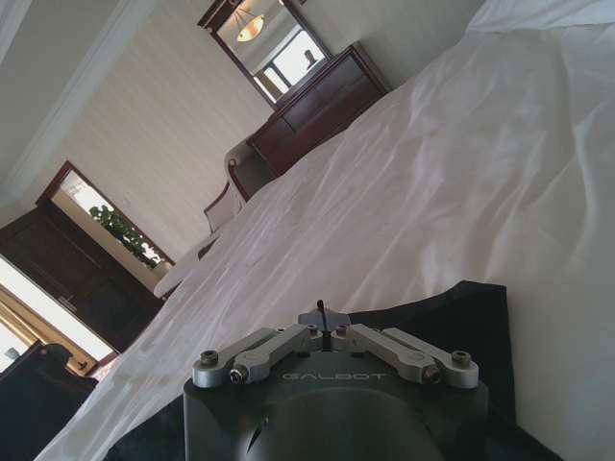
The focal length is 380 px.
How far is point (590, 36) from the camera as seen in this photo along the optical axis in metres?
0.532

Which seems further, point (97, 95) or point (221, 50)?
point (97, 95)

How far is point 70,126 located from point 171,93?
1.309 meters

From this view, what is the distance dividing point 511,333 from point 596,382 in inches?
2.15

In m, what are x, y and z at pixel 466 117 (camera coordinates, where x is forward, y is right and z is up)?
(0.587, 0.256, 0.183)

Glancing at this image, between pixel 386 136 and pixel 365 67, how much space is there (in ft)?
7.033

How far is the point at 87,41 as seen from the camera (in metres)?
3.338

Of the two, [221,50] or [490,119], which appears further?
[221,50]

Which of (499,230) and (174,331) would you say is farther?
(174,331)

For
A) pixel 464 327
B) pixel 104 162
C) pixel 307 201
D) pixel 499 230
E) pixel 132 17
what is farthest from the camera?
pixel 104 162

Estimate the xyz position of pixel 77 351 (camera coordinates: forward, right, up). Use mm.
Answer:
(4595, -2769, -1436)

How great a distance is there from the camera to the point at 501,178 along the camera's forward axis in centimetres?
38.8

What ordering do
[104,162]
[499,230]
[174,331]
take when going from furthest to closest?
[104,162] → [174,331] → [499,230]

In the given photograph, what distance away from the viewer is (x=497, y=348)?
23.7 centimetres

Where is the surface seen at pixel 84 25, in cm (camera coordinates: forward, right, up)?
(310.6, -181.9, 174.0)

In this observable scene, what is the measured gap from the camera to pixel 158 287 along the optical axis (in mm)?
4036

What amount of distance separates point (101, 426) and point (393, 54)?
10.534ft

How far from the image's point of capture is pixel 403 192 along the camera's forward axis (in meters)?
0.543

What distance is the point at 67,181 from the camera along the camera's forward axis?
466.0 cm

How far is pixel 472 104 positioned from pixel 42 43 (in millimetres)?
3493

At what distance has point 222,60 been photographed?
3386 millimetres

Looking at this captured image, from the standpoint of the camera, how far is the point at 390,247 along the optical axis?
0.453 metres

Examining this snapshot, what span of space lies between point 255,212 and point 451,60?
2.570ft
